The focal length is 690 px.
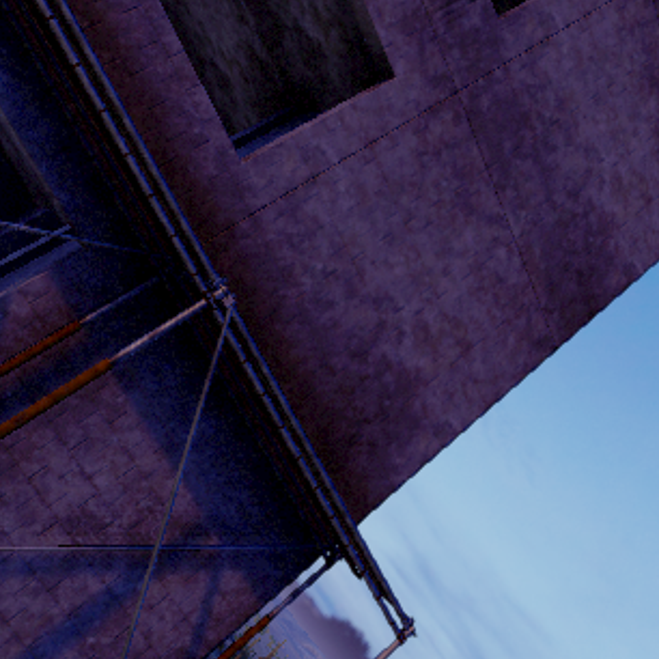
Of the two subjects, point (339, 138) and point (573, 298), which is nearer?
point (339, 138)

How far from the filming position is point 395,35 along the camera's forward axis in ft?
25.4

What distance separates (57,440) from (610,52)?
344 inches

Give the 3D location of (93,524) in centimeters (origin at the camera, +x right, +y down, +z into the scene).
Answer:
(-233, 188, 733)

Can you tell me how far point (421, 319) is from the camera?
8735mm

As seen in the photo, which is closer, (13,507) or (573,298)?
(13,507)

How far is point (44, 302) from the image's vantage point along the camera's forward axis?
21.8 feet

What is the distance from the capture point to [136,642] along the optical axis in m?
7.83

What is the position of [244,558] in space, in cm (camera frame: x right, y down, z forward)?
(-92, 250, 823)

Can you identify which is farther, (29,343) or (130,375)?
(130,375)

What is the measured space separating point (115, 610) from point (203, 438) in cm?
189

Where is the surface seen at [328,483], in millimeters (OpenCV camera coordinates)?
(15, 1328, 6434)

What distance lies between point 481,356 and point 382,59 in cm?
410

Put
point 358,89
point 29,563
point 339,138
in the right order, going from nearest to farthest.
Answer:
point 29,563, point 339,138, point 358,89

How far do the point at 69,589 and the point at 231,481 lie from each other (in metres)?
1.83

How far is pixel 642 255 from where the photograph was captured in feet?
34.4

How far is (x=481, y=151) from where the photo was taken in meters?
8.67

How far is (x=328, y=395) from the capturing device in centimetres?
832

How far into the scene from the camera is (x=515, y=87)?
343 inches

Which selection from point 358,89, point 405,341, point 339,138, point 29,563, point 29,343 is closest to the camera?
point 29,343

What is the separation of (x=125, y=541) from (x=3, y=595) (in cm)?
115

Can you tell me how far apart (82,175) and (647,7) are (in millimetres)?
8432

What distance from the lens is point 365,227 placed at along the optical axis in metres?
8.09
